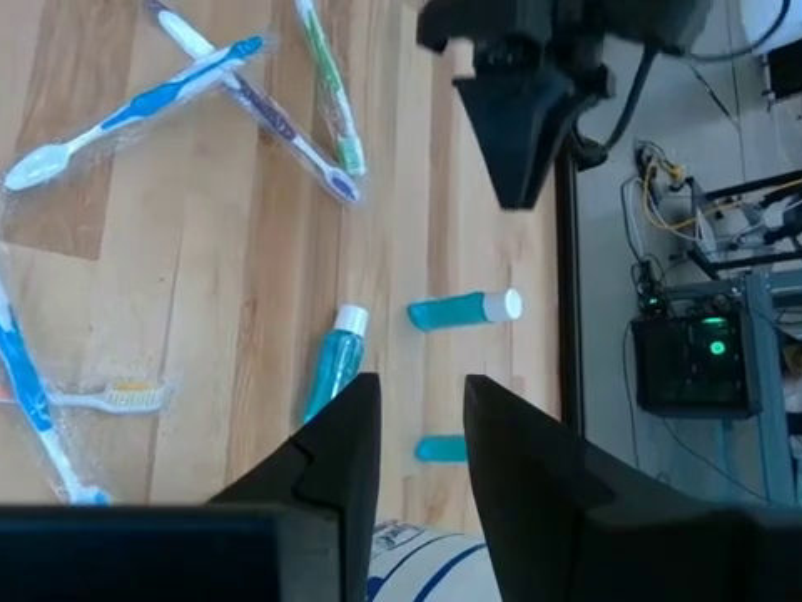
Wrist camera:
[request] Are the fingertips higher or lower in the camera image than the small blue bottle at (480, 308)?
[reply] Lower.
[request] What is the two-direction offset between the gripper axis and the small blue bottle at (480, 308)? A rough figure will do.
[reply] 3 inches to the right, 4 inches down.
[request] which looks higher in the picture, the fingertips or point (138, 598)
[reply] The fingertips.
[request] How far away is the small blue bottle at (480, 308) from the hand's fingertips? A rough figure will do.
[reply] Approximately 12 inches.
